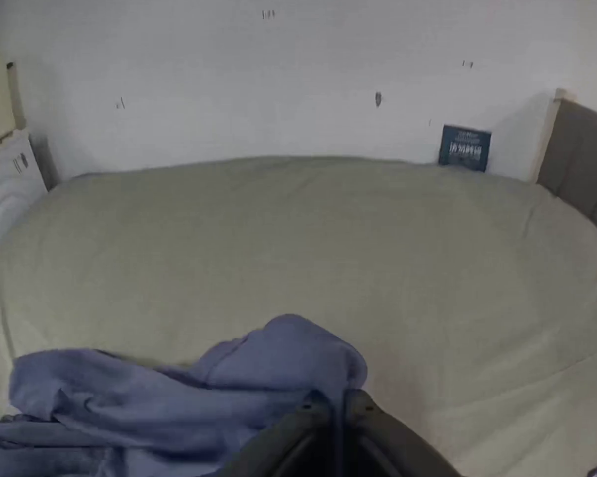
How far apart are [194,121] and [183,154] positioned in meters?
0.145

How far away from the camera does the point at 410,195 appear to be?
0.623 m

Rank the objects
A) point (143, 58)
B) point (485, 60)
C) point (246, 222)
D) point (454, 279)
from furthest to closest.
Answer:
point (143, 58) > point (485, 60) > point (246, 222) > point (454, 279)

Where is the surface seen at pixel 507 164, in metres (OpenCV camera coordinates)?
(0.735, -0.295, 0.802)

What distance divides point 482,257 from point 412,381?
10.99 inches

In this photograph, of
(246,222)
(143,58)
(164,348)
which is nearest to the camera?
(164,348)

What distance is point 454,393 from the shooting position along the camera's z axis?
0.248 m

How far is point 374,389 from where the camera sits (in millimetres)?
270

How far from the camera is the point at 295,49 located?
76.0cm

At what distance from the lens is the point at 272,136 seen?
0.939 metres

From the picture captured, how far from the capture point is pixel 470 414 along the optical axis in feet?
0.734

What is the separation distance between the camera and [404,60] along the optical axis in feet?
2.346

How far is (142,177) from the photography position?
92.2 cm

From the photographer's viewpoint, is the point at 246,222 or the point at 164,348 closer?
the point at 164,348

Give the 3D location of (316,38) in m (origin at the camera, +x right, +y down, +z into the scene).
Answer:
(0.029, -0.615, 0.731)

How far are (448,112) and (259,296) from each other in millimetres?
817

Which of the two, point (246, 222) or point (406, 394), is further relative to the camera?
point (246, 222)

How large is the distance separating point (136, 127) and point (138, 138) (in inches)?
1.91

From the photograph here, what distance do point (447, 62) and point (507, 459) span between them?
3.177 feet

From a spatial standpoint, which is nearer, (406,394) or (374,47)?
(406,394)

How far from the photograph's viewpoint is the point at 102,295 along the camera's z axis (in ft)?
1.411

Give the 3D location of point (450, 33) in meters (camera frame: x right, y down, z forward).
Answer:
(0.423, -0.644, 0.625)

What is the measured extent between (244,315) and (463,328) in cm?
30.1
